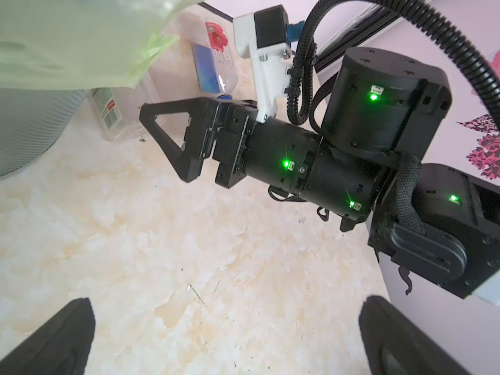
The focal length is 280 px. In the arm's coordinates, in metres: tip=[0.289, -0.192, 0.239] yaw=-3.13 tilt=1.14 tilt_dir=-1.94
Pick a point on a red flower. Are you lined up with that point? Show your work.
Red flower: at (218, 40)
Going straight down, the gripper lands at: (57, 330)
Offset right in the image ≈ 0.122 m
Offset up in the image ≈ 0.380 m
Image right, in the arm's axes = (cos(yaw), sin(yaw)) = (cos(-3.13), sin(-3.13)) = (-1.000, -0.012)
Image up, in the arm's axes = (-sin(yaw), cos(yaw)) = (0.012, -1.000)
Move = offset right × image right + offset up × image up = 0.122 × (-1.000, -0.012) + 0.380 × (0.012, -1.000) = (-0.117, -0.381) m
Target = tip + move = (0.289, -0.192) + (-0.117, -0.381) = (0.172, -0.573) m
Distance to move = √((-0.117)² + (-0.381)²) = 0.399 m
Lined up (within 0.02 m)? 0.399 ≥ 0.02, so no
